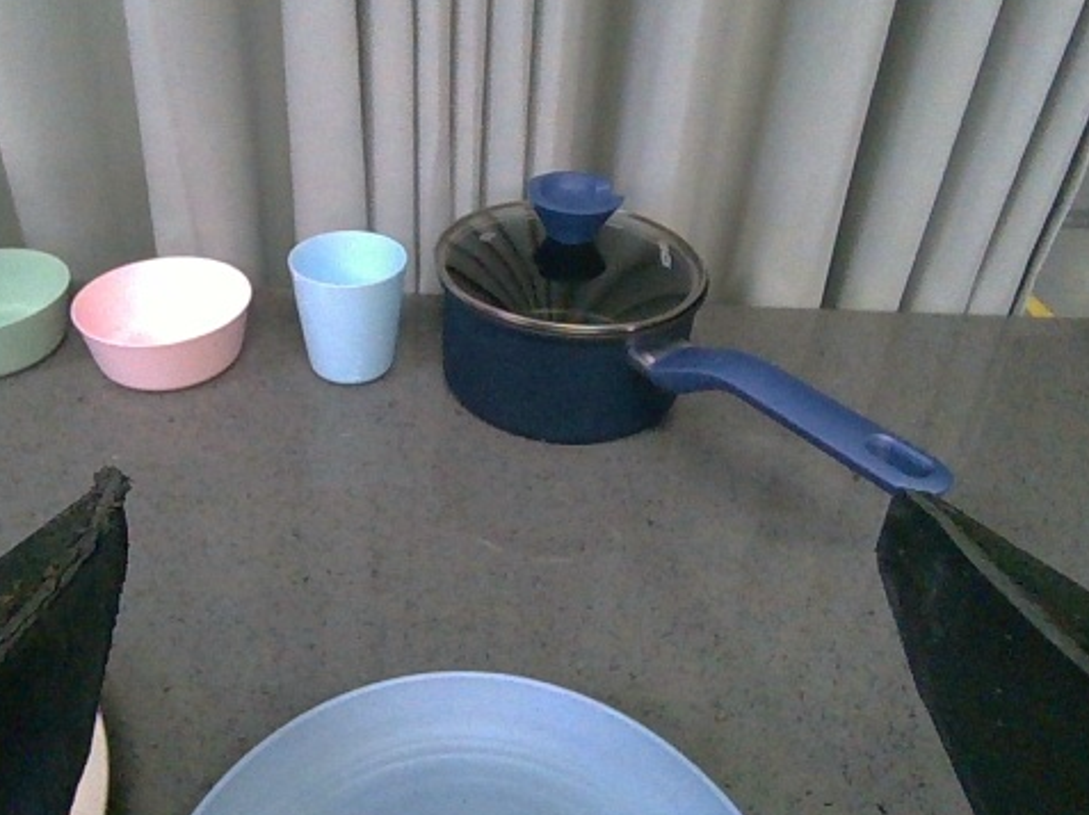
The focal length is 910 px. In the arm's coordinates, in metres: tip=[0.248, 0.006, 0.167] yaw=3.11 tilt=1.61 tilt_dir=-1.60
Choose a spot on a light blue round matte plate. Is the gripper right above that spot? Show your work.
Light blue round matte plate: pixel (439, 756)
Where the gripper would land: below the image
Offset right in the image ≈ -0.009 m
Offset up in the image ≈ 0.158 m
Image right, in the arm's axes = (cos(yaw), sin(yaw)) = (cos(3.11), sin(3.11)) = (-1.000, 0.032)
Image up, in the arm's axes = (-sin(yaw), cos(yaw)) = (-0.032, -1.000)
Move = offset right * image right + offset up * image up = -0.009 * (-1.000, 0.032) + 0.158 * (-0.032, -1.000) = (0.004, -0.158) m
Goal = tip + move = (0.248, 0.006) + (0.004, -0.158) = (0.252, -0.152) m
Length of the move = sqrt(0.004^2 + (-0.158)^2) = 0.158 m
Lined up (within 0.02 m)? 0.158 >= 0.02, so no
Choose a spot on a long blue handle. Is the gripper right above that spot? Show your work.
Long blue handle: pixel (683, 368)
Where the gripper would land: below the image
Offset right in the image ≈ 0.127 m
Offset up in the image ≈ 0.344 m
Image right, in the arm's axes = (cos(yaw), sin(yaw)) = (cos(3.11), sin(3.11)) = (-1.000, 0.032)
Image up, in the arm's axes = (-sin(yaw), cos(yaw)) = (-0.032, -1.000)
Move = offset right * image right + offset up * image up = 0.127 * (-1.000, 0.032) + 0.344 * (-0.032, -1.000) = (-0.138, -0.340) m
Goal = tip + move = (0.248, 0.006) + (-0.138, -0.340) = (0.110, -0.334) m
Length of the move = sqrt((-0.138)^2 + (-0.340)^2) = 0.367 m
Lined up (within 0.02 m)? 0.367 >= 0.02, so no
